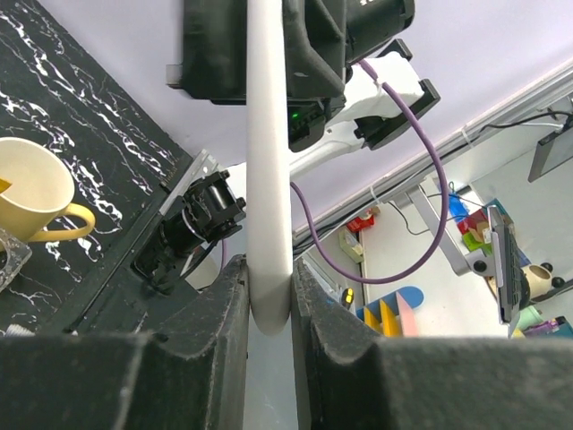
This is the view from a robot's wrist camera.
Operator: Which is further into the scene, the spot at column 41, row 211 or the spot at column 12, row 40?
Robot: the spot at column 12, row 40
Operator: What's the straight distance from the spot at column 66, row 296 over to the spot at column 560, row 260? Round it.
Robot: 286cm
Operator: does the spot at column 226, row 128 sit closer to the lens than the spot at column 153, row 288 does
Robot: no
